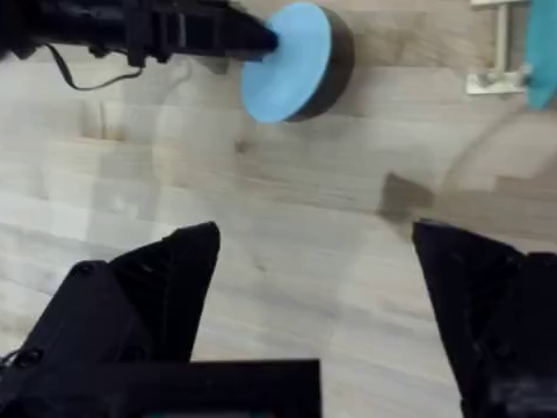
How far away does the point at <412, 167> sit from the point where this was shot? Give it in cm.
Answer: 37.2 cm
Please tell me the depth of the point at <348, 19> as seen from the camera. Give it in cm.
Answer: 38.2 cm
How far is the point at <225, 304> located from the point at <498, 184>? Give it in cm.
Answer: 31.5 cm
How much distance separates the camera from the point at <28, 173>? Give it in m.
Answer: 0.625 m
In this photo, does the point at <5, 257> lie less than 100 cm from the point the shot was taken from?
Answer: yes
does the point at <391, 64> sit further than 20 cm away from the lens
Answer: yes
